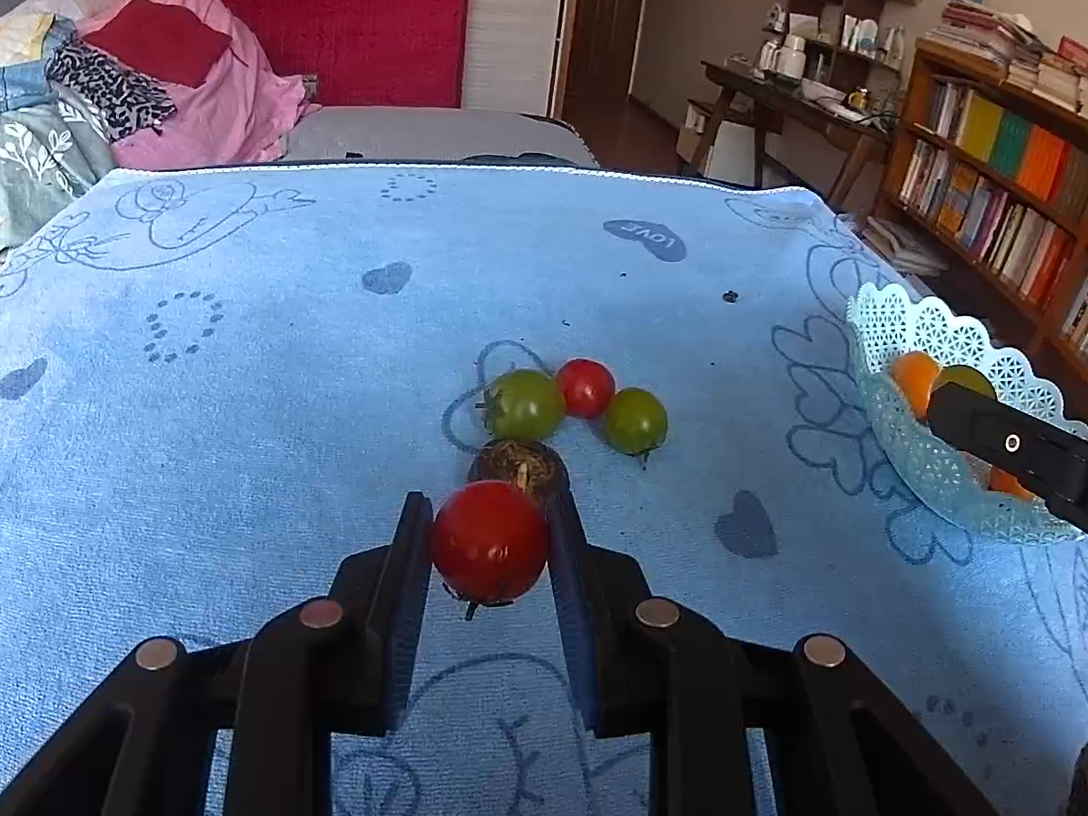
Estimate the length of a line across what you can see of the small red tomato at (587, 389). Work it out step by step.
Physical size ≈ 2.8 cm
Endpoints: (576, 359), (598, 415)
Apparent size = √((598 - 576)² + (415 - 359)²) = 60 px
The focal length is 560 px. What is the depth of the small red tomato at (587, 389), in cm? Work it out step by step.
Depth = focal length · physical size / apparent size = 560 · 2.8 / 60 = 26.1 cm
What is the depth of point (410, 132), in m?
1.790
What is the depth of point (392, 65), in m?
2.640
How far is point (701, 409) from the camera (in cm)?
27.5
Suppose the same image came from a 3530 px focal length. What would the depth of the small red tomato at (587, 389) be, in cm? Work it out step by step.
Depth = focal length · physical size / apparent size = 3530 · 2.8 / 60 = 164.7 cm
